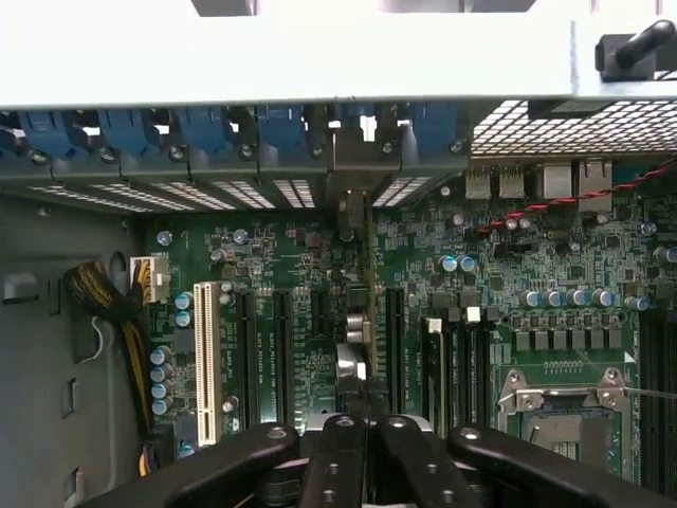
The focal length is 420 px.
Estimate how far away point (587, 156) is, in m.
0.196
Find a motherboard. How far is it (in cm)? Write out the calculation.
Pixel: (506, 327)
Edge pixels: (153, 304), (639, 331)
Size in the image = sqrt((639 - 153)^2 + (331 - 304)^2) = 487 px
Physical size ≈ 27.3 cm
Distance from the camera = focal length * physical size / size in the image = 420 * 27.3 / 487 = 23.5 cm
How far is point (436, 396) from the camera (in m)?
0.229
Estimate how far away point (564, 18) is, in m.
0.081
